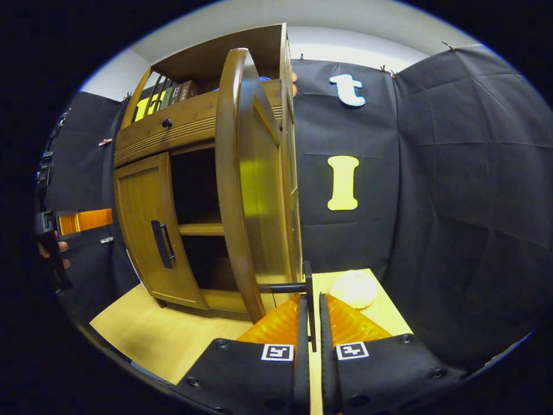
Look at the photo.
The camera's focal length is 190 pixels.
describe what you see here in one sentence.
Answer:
a gripper with orange fingers is in front of a wooden cabinet with one door swung open, with black cloth hung behind it and a couple of letter shapes on the cloth.
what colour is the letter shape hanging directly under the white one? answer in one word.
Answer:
yellow
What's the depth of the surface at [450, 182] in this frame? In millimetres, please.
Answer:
548 millimeters.
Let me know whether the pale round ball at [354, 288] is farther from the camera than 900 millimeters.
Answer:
Nope.
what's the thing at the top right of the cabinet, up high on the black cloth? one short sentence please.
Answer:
it's a white letter t with a blue edge.
